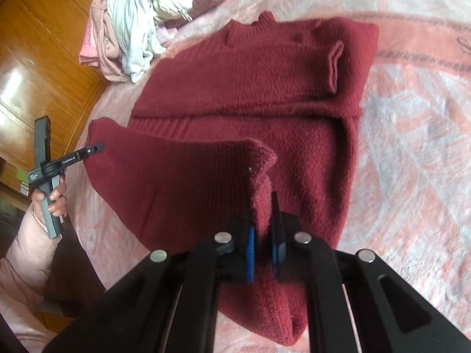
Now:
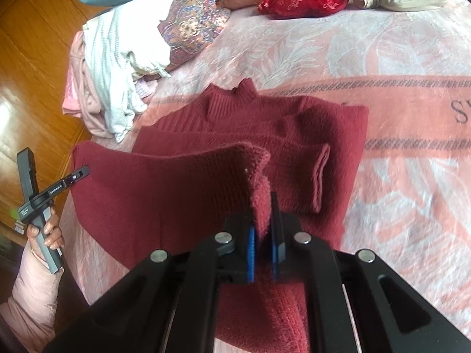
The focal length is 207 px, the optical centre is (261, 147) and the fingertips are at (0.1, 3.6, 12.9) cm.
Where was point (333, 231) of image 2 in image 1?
[350, 106]
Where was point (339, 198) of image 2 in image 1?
[354, 79]
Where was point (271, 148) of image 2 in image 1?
[288, 51]
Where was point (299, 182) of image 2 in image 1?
[314, 71]
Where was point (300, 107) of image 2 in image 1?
[316, 25]
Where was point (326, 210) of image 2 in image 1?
[342, 89]
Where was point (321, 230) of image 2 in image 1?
[337, 105]
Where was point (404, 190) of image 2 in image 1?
[417, 90]
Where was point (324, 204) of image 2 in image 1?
[340, 85]
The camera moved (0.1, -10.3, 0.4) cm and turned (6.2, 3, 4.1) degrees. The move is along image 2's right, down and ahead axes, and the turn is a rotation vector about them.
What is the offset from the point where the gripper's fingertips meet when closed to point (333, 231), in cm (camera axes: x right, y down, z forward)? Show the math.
In image 1: (350, 106)
Lens distortion: too large to triangulate
Estimated depth ~ 17.9 cm
Right of the camera ~ 6.8 cm
Down from the camera ~ 8.0 cm
From the fingertips = (right, down, depth) - fingertips = (6.8, 8.0, 17.9) - (0.1, 3.6, 12.9) = (6.7, 4.4, 5.0) cm
Would the fingertips close on that exact spot? no
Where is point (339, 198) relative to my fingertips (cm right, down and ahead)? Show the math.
In image 1: (354, 79)
Lens distortion: too large to triangulate
Estimated depth ~ 19.0 cm
Right of the camera ~ 7.7 cm
Down from the camera ~ 5.0 cm
From the fingertips = (right, down, depth) - fingertips = (7.7, 5.0, 19.0) - (0.1, 3.6, 12.9) = (7.6, 1.4, 6.1) cm
Would the fingertips close on that exact spot? no
